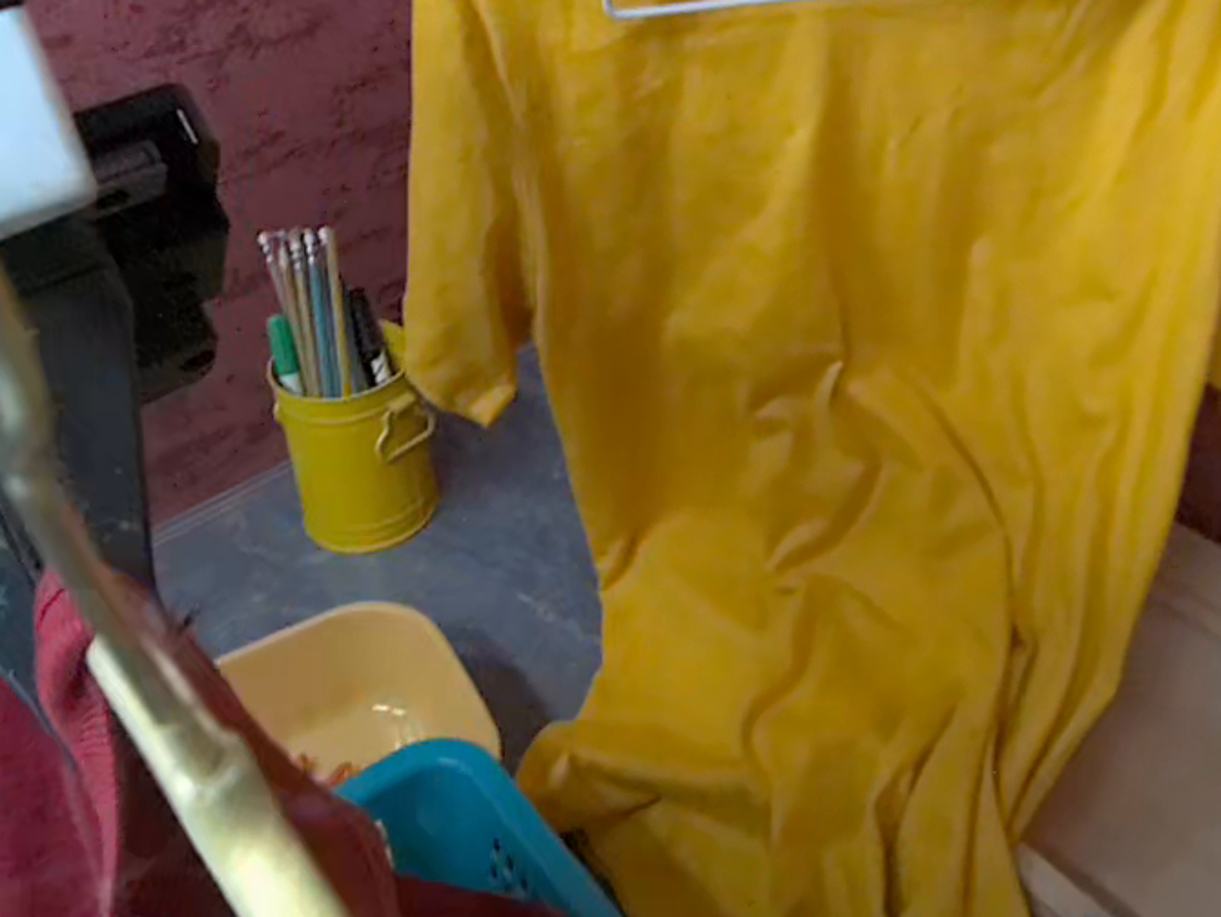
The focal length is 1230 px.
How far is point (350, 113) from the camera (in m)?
0.913
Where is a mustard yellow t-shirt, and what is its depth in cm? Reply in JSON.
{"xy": [882, 254], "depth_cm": 59.7}
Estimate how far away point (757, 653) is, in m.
0.633
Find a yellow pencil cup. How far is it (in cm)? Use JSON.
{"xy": [359, 443], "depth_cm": 77.4}
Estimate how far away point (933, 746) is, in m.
0.560
